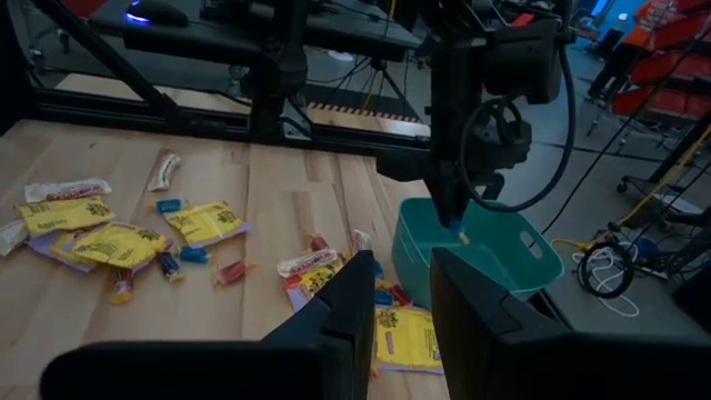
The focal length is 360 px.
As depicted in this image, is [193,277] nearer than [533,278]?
Yes

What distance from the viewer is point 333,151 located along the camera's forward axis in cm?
69.1

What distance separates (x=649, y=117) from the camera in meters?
3.561

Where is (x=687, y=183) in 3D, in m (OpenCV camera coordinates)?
(2.659, -0.147, 2.907)

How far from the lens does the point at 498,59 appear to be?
34.8 centimetres

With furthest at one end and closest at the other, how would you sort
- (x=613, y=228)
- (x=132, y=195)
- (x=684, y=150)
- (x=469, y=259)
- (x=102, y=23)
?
(x=684, y=150), (x=613, y=228), (x=102, y=23), (x=469, y=259), (x=132, y=195)

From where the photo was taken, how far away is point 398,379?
1.205 ft

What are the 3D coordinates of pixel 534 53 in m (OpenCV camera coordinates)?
(0.162, -0.136, 0.331)

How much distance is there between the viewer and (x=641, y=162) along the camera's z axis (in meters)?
3.687

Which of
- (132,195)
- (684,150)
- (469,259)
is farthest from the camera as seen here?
(684,150)

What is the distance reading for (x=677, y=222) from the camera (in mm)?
2578

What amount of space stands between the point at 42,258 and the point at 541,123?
4.170 meters

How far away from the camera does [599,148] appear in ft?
11.938

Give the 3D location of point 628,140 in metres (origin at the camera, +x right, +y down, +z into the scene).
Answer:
(2.784, -0.636, 3.710)

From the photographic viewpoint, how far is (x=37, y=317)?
326 mm

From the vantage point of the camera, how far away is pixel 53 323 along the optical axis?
32.5cm

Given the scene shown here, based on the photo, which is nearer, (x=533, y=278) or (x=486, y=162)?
(x=486, y=162)

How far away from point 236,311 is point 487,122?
0.330 meters

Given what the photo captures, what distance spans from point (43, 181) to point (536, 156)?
132.85 inches

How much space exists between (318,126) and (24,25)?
2665 millimetres

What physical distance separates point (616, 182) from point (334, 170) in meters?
3.395

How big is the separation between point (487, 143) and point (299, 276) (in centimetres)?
25.1
